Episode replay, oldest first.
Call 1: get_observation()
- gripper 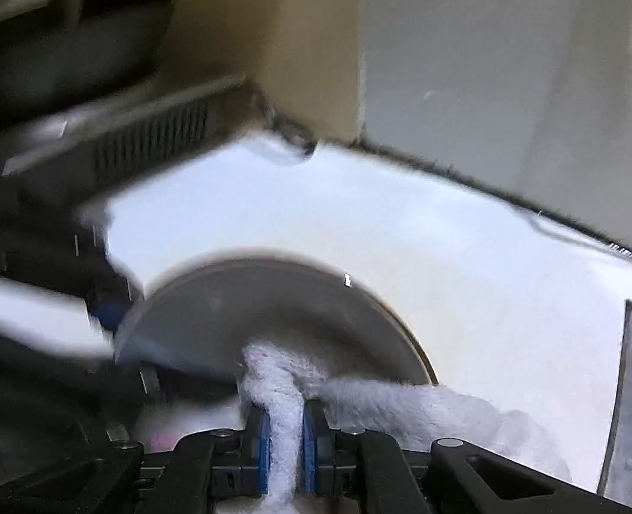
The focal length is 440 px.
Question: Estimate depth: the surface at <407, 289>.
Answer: 29.6 centimeters

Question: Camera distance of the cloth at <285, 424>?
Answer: 11.9 centimeters

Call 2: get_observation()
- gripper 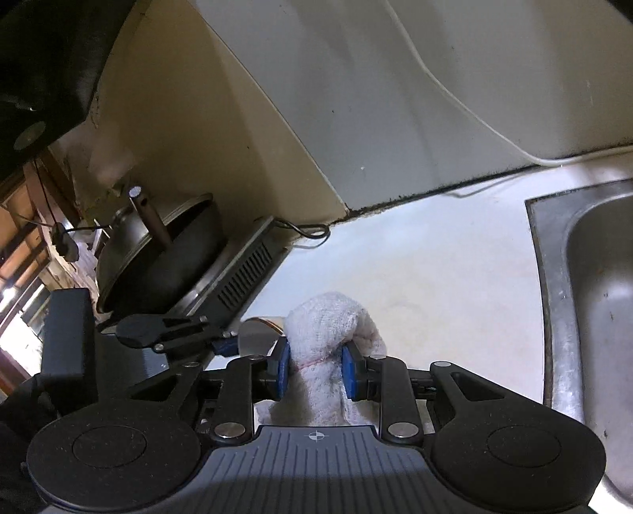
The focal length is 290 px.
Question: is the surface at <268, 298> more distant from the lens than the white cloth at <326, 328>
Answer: yes

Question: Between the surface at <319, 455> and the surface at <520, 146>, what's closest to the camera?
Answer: the surface at <319, 455>

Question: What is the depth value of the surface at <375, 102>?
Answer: 36.0 centimeters

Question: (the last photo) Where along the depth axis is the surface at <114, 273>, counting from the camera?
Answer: 37.2 centimeters

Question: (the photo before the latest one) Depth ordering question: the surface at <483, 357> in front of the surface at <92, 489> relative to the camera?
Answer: no

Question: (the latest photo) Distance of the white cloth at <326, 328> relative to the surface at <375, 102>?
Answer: 36.2 centimeters

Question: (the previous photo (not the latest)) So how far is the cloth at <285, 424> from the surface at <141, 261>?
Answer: 23.4 centimeters

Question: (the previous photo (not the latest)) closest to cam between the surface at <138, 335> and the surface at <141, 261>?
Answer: the surface at <138, 335>

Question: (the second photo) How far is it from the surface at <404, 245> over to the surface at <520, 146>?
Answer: 22.3 centimeters

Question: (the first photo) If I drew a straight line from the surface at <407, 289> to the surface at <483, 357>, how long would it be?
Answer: 7.2 centimeters

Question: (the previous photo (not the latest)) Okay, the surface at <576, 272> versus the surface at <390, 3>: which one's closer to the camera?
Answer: the surface at <576, 272>

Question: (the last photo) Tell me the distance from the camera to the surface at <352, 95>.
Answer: 36.7 centimeters

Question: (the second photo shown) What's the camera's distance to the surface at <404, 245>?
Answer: 37.5 centimeters

